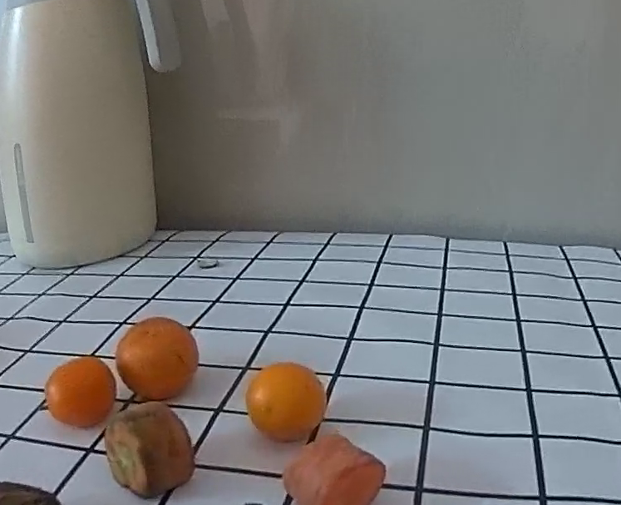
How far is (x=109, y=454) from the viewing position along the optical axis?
0.23 metres

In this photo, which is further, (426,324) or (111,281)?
(111,281)

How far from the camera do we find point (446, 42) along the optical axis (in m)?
0.48

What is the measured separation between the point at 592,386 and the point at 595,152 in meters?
0.26

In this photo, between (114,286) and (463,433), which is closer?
(463,433)

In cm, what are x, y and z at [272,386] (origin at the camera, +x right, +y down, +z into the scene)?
(-1.6, 5.4, 24.7)

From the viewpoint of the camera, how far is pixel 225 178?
560 millimetres

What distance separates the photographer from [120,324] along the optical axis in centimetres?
37.4

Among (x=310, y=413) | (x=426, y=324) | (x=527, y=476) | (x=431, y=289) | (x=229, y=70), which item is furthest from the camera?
(x=229, y=70)

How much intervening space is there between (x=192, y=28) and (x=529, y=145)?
12.07 inches

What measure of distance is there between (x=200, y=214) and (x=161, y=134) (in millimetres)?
84

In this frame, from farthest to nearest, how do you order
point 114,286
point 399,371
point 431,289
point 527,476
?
point 114,286, point 431,289, point 399,371, point 527,476

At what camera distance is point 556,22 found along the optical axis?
45.5cm

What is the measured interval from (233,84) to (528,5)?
0.26 meters

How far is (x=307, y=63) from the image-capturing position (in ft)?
1.68

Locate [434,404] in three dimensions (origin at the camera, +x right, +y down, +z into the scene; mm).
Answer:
(57, 69, 275)

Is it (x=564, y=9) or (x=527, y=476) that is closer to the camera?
(x=527, y=476)

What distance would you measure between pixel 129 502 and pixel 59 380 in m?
0.07

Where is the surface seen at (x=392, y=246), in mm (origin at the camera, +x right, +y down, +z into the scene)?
(64, -5, 489)

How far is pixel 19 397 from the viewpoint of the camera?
298 mm

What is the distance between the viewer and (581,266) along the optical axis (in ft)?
1.46

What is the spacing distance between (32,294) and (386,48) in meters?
0.34

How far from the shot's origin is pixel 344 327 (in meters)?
0.36
